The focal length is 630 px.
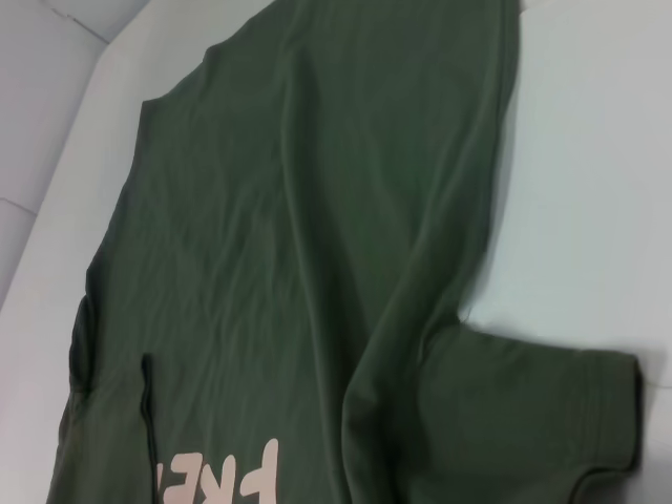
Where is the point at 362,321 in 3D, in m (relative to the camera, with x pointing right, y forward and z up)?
(0.011, 0.341, -0.036)

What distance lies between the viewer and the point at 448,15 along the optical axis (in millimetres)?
423

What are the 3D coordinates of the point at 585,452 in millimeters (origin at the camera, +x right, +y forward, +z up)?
(87, 229, -70)

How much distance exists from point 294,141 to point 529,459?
1.049 feet

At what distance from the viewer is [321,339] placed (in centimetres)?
35.1

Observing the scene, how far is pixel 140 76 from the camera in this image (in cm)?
94.4

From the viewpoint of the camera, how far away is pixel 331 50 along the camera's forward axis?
526mm

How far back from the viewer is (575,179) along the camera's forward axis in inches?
11.34

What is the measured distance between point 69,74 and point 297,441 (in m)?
1.041

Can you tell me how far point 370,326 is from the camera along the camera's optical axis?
0.334m

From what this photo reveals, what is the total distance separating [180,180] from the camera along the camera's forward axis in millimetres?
644

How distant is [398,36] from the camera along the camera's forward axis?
0.459 meters

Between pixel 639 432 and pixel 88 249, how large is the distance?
672mm

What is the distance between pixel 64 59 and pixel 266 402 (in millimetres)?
1013

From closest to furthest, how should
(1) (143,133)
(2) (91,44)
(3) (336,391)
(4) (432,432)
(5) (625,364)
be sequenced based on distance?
(5) (625,364)
(4) (432,432)
(3) (336,391)
(1) (143,133)
(2) (91,44)

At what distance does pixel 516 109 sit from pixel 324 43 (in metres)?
0.251

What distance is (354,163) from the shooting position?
1.391ft

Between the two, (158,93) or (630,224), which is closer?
(630,224)

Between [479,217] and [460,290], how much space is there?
3.9 centimetres

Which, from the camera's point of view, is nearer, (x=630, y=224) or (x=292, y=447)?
(x=630, y=224)

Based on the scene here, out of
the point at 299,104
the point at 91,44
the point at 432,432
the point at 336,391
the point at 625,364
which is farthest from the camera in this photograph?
the point at 91,44

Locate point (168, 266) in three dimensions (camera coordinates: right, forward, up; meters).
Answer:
(-0.155, 0.569, -0.010)

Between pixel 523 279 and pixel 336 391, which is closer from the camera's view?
pixel 523 279
